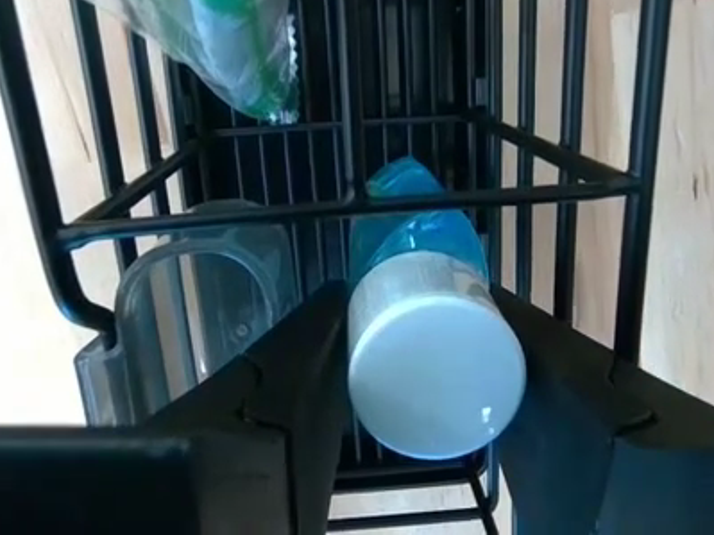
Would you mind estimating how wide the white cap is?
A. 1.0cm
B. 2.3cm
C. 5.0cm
B
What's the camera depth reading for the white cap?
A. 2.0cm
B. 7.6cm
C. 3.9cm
B
